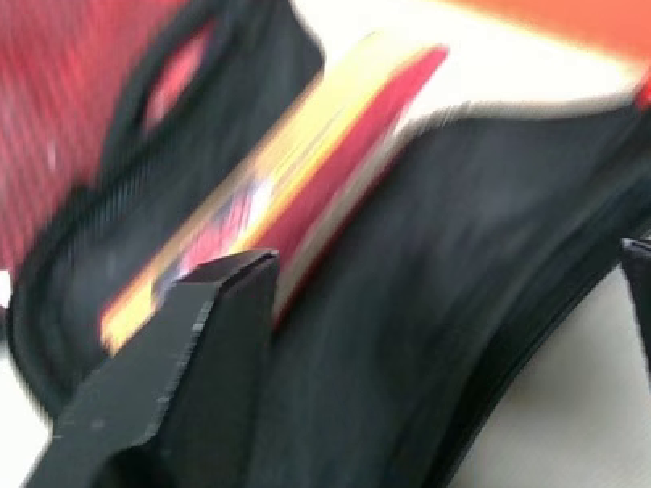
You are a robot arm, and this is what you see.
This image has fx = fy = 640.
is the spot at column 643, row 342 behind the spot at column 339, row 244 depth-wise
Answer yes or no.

No.

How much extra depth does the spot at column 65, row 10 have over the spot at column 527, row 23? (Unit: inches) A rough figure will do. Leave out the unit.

3

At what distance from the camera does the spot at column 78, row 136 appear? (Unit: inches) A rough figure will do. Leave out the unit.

8

